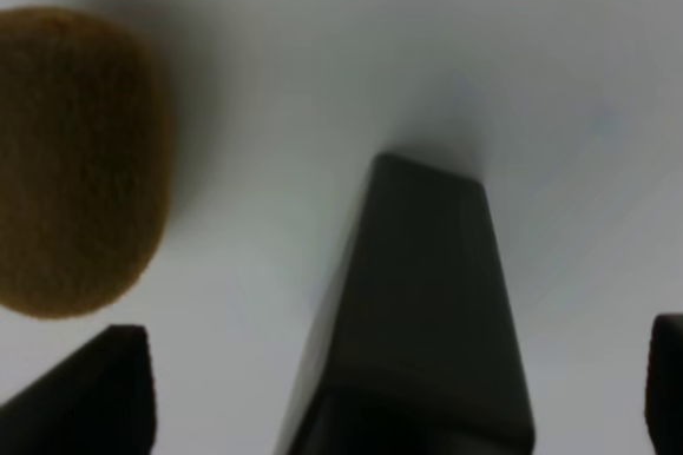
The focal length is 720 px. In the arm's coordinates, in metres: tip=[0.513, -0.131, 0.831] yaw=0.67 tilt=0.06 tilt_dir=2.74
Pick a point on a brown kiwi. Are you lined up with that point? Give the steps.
Brown kiwi: at (85, 131)
Where the gripper would land: (395, 353)
Error right in the picture ≈ -0.065 m
Error up in the picture ≈ 0.024 m
Picture right, in the arm's axes = (cos(yaw), sin(yaw)) = (cos(0.67), sin(0.67)) = (0.784, 0.621)
Picture up, in the arm's axes = (-sin(yaw), cos(yaw)) = (-0.621, 0.784)
Move = error right · picture right + error up · picture up = -0.065 · (0.784, 0.621) + 0.024 · (-0.621, 0.784) = (-0.066, -0.022) m
Goal = tip + move = (0.513, -0.131) + (-0.066, -0.022) = (0.447, -0.153) m
Distance to move = √((-0.066)² + (-0.022)²) = 0.070 m
Lined up (within 0.02 m)? 0.070 ≥ 0.02, so no
